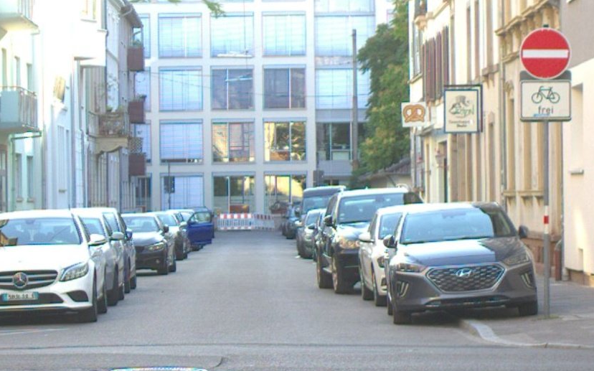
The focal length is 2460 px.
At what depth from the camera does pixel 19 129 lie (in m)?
63.7

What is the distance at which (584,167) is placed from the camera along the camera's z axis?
42.8 m

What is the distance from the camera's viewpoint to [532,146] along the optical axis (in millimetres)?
50962

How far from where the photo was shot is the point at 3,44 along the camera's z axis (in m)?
61.6

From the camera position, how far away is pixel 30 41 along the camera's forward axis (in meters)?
66.7

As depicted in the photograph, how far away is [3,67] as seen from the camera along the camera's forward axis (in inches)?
2427

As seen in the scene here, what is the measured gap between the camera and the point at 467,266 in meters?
29.8

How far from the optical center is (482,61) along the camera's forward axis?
61.7m

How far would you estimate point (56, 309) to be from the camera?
30.8 meters
